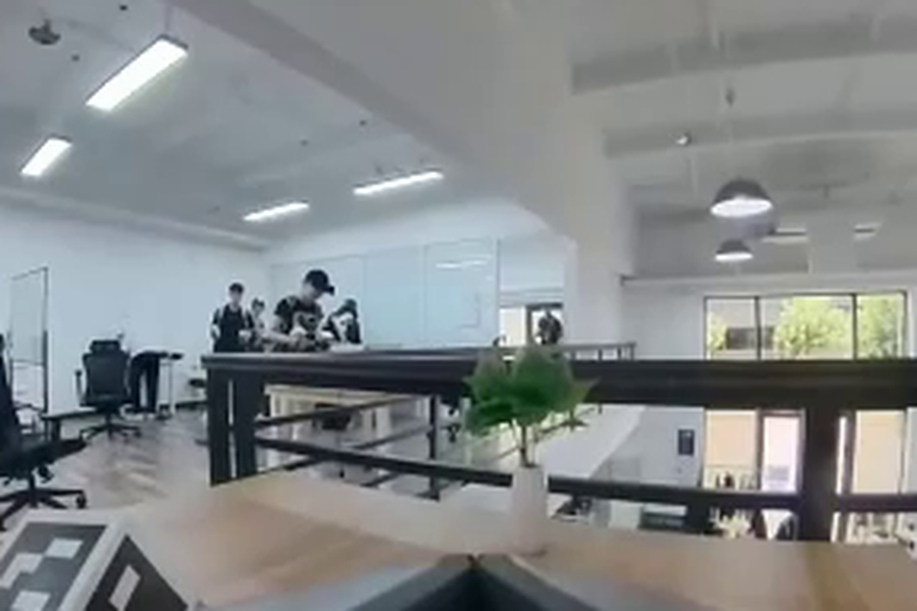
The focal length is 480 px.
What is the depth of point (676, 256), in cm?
558.6
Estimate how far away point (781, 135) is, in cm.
420.4
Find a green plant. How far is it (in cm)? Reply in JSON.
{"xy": [530, 396], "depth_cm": 56.2}
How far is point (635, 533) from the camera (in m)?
0.679
